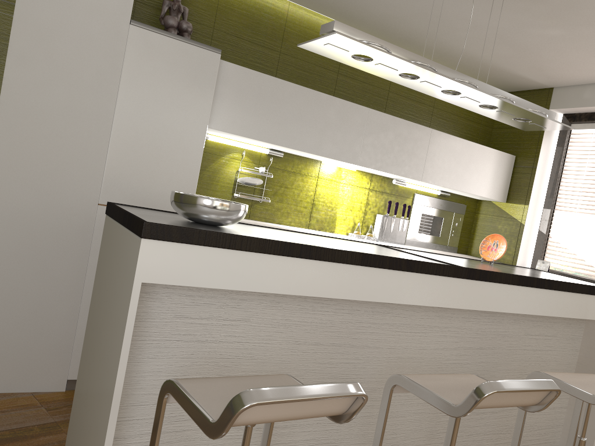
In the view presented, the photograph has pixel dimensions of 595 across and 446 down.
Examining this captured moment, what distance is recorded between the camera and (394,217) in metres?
4.29

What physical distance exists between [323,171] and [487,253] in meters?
1.43

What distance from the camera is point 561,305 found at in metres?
2.80

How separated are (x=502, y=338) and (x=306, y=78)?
2.28m

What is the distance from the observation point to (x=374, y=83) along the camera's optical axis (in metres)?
4.20

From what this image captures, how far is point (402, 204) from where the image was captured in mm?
4524

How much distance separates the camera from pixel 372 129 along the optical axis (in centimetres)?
384

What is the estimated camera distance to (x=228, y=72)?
127 inches

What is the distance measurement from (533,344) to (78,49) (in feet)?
9.96

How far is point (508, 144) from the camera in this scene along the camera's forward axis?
4.78 m

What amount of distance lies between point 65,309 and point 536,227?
386cm

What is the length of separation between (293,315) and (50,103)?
167cm

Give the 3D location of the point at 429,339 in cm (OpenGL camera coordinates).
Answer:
(67, -59, -262)

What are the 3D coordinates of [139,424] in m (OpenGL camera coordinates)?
(-0.59, -0.75, -1.92)

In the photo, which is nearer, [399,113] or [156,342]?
[156,342]

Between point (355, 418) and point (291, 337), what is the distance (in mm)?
585

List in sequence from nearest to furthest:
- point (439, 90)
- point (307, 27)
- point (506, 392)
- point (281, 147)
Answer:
point (506, 392)
point (439, 90)
point (281, 147)
point (307, 27)

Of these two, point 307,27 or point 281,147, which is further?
point 307,27

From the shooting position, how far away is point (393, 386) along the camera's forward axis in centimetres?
190

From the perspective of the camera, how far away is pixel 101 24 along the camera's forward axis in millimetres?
2719

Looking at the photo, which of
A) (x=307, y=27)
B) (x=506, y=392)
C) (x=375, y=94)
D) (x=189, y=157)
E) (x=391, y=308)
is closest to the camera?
(x=506, y=392)

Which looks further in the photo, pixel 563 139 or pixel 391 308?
pixel 563 139

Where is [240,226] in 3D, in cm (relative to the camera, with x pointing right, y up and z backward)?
(-26, -1, -231)
